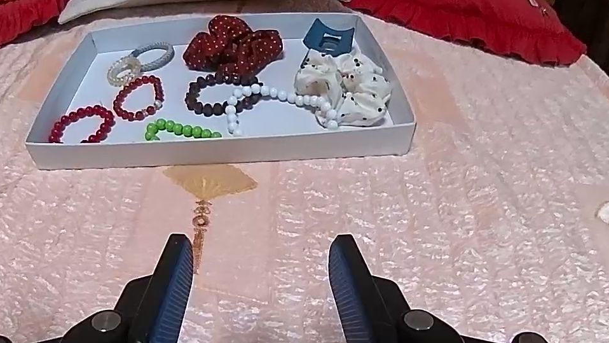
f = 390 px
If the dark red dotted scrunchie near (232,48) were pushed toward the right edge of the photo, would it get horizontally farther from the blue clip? no
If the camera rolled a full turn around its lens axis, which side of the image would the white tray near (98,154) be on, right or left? left
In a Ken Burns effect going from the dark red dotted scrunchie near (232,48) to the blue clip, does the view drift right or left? right
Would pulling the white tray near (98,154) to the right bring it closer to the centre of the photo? yes
